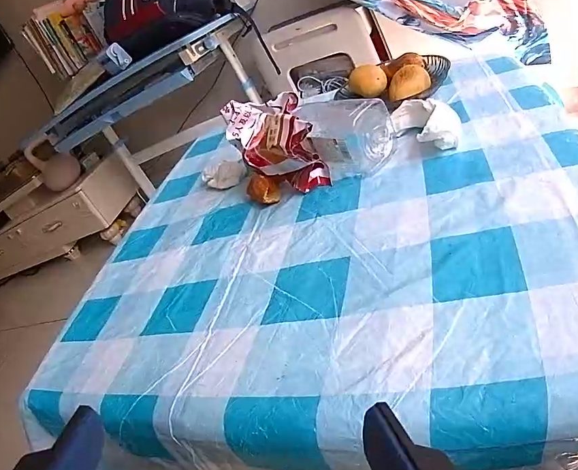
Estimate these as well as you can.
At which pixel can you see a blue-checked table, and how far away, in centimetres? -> x=370, y=291, 25 cm
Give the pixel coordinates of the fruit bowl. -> x=397, y=77
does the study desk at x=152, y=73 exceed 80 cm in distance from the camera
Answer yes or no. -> yes
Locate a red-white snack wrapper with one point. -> x=274, y=135
